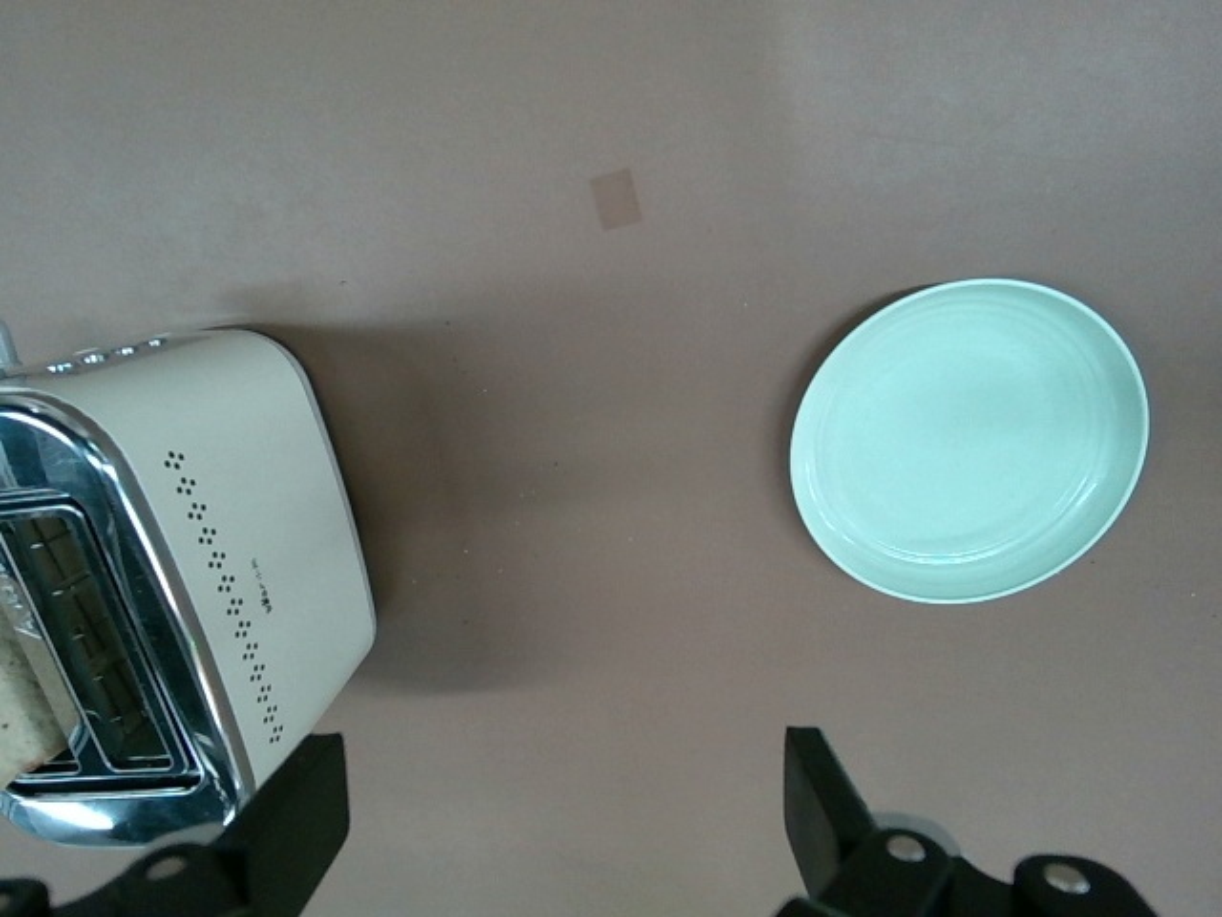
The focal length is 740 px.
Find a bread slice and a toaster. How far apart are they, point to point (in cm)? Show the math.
Bread slice: pixel (29, 698), depth ≈ 35.6 cm
Toaster: pixel (184, 574), depth ≈ 33.9 cm
Difference in the image plane ≈ 10.6 cm
Depth difference = 35.6 - 33.9 = 1.7 cm
Straight-line distance = √(difference in the image plane² + depth difference²) = √(10.6² + 1.7²) = 10.7 cm
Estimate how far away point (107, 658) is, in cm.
36.0
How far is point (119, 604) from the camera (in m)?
0.33
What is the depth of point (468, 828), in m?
0.60
